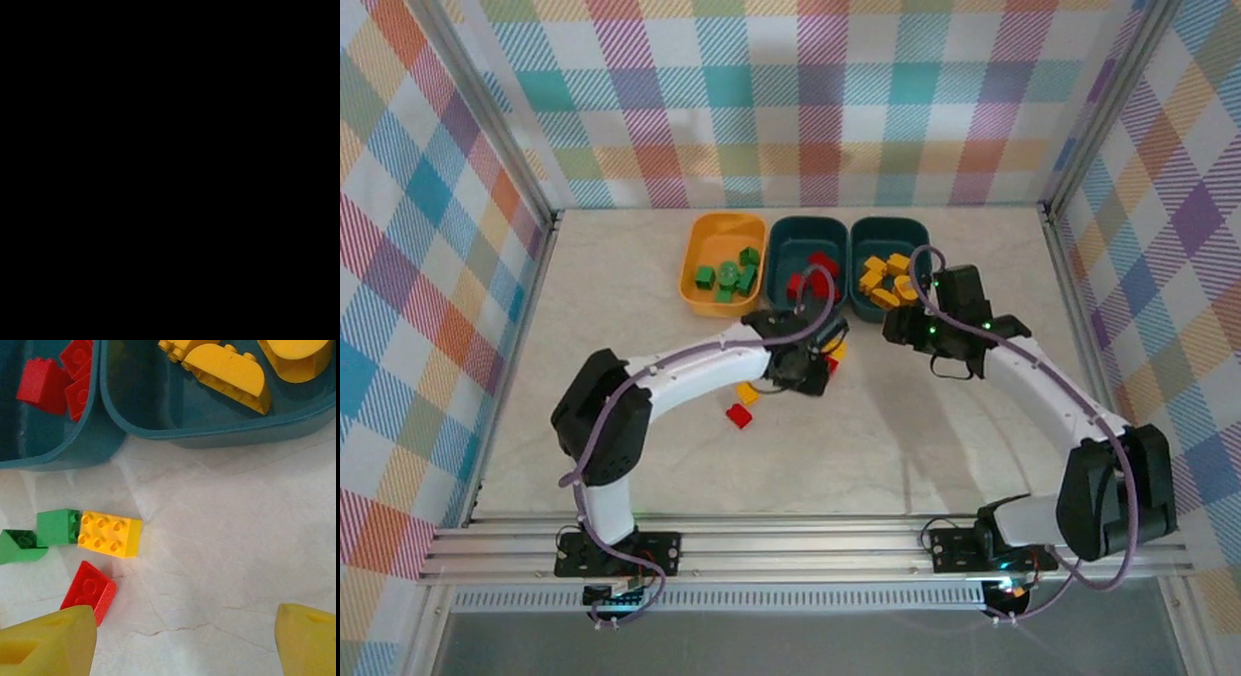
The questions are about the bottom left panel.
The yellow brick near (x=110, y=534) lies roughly 6 inches from the fingertips.
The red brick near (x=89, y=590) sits 7 inches from the gripper's fingertips.
